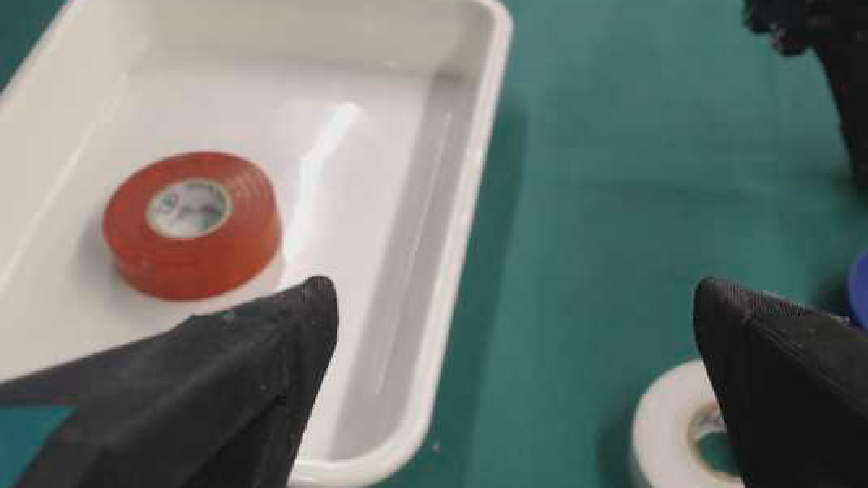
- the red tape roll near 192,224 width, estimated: 0.071 m
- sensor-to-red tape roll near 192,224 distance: 0.448 m
